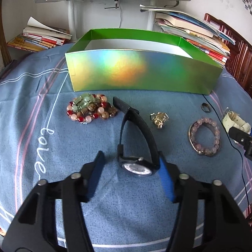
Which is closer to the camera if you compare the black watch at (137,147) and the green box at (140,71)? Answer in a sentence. The black watch is the nearer one.
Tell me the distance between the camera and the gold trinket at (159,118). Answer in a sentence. It's 144 mm away.
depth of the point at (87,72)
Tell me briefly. Estimated at 155 mm.
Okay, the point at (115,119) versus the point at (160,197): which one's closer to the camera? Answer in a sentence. The nearer one is the point at (160,197).
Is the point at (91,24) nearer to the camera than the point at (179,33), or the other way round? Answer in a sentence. That would be the point at (179,33).
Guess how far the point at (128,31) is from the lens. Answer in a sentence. It's roughly 247 mm from the lens.
